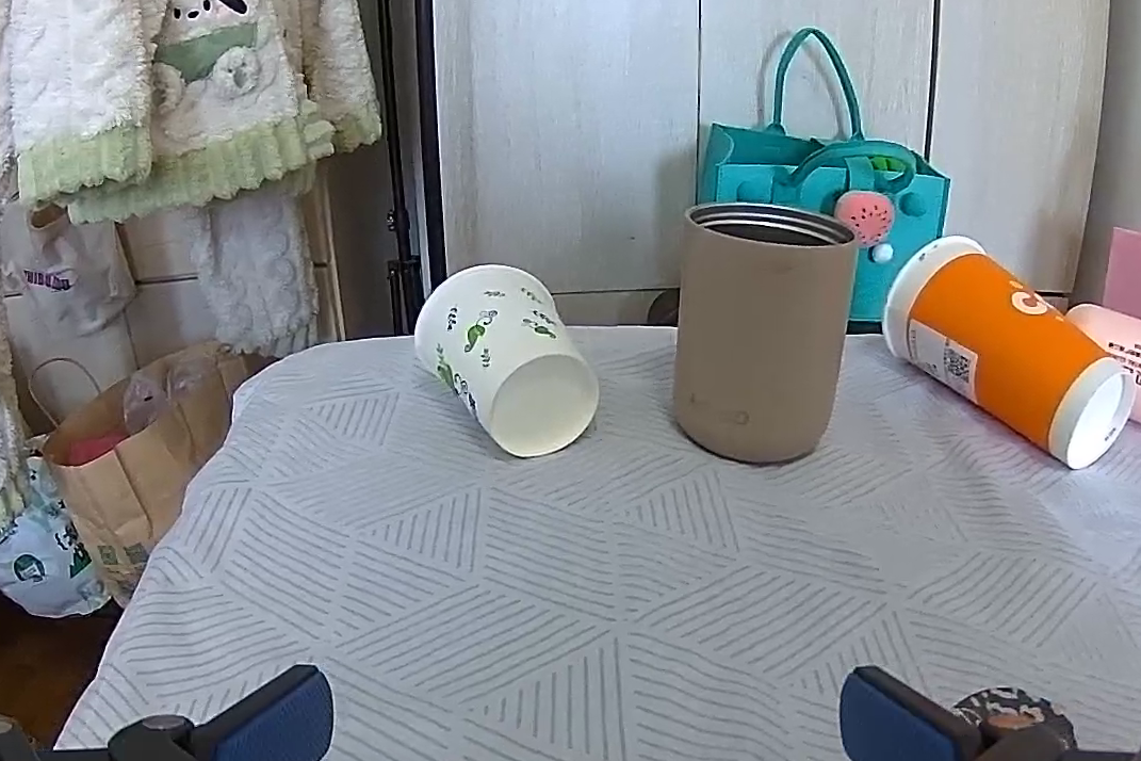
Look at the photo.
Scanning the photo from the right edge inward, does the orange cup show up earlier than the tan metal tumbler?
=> yes
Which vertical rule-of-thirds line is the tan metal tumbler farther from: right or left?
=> left
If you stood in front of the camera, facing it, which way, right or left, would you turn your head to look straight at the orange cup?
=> left
